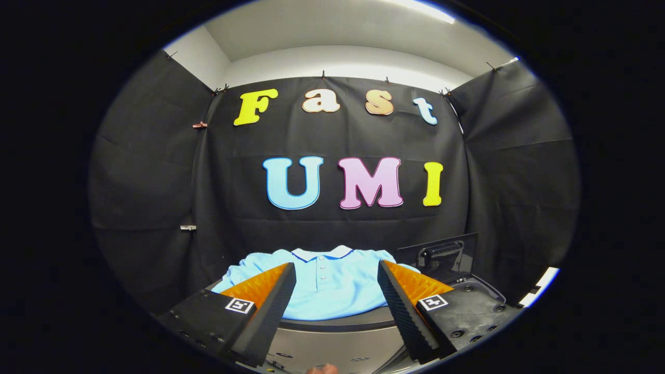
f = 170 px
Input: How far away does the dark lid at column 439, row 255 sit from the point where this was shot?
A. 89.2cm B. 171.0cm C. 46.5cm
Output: C
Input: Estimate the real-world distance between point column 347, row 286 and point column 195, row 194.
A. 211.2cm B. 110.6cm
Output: B
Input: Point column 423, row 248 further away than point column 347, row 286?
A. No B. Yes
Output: B
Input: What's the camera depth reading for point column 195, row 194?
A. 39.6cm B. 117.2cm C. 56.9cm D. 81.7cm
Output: D
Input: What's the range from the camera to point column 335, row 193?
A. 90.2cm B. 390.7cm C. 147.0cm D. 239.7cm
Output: A
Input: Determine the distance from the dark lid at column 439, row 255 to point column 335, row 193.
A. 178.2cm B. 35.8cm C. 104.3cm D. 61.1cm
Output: D
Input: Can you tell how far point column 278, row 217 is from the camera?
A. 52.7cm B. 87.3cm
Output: B
